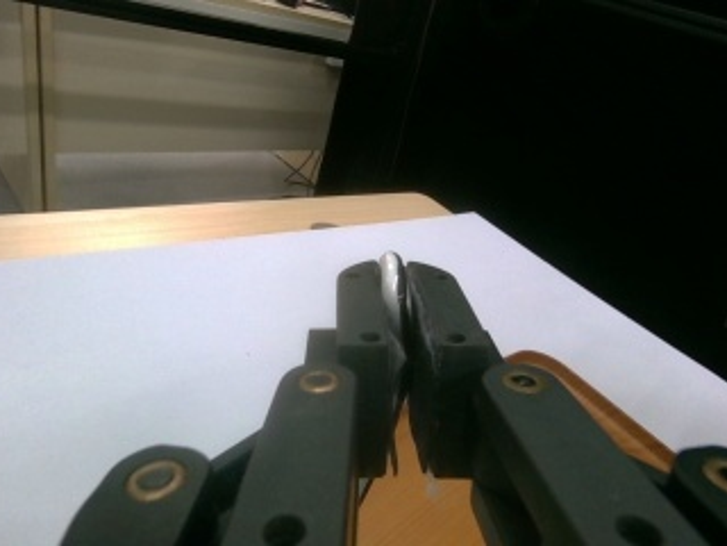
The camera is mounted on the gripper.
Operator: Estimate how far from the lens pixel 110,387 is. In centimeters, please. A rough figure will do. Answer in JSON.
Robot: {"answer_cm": 29}
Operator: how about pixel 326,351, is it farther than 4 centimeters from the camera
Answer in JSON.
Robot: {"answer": true}
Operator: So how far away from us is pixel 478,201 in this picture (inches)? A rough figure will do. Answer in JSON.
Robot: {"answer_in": 56}
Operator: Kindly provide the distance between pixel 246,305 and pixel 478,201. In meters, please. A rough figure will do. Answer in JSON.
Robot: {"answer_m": 1.15}
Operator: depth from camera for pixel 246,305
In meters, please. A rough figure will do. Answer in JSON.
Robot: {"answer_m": 0.39}
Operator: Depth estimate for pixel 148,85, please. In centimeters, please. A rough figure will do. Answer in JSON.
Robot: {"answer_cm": 137}
